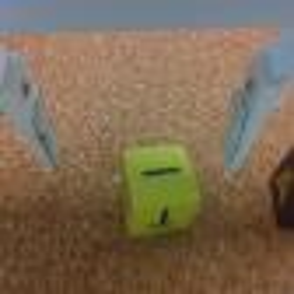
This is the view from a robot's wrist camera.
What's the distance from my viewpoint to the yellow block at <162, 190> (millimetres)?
Approx. 180 mm
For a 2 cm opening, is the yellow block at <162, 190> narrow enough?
Nope
